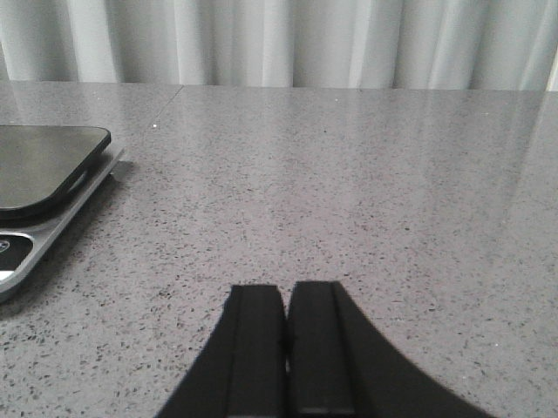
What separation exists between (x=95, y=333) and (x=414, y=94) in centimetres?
56.0

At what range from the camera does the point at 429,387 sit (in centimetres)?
6.8

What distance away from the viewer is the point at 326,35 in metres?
0.650

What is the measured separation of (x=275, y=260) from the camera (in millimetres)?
267

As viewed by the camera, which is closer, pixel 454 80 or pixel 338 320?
pixel 338 320

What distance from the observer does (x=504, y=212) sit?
327 millimetres

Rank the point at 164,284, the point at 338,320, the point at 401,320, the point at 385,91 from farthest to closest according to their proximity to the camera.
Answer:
1. the point at 385,91
2. the point at 164,284
3. the point at 401,320
4. the point at 338,320

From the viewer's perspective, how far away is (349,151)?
43.3 centimetres

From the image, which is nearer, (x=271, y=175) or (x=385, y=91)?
(x=271, y=175)

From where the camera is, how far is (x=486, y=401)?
182mm

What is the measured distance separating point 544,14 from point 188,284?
2.130 ft

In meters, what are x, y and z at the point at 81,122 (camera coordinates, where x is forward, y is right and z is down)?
(0.514, -0.240, -0.093)

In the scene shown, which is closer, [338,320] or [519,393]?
[338,320]

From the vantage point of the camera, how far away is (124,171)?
38.5cm

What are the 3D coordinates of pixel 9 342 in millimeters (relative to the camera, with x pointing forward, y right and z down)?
(208, -132, 69)

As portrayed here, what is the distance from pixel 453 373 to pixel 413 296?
0.169ft

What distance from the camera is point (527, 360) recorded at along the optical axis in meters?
0.202

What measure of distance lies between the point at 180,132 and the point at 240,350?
428 millimetres

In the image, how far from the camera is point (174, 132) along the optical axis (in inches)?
19.00

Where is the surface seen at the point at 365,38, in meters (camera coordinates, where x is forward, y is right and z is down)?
(0.634, 0.123, -0.239)

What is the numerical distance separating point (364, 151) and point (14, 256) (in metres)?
0.313

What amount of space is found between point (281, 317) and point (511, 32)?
0.696 meters

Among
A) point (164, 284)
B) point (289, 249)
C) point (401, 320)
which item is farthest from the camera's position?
point (289, 249)
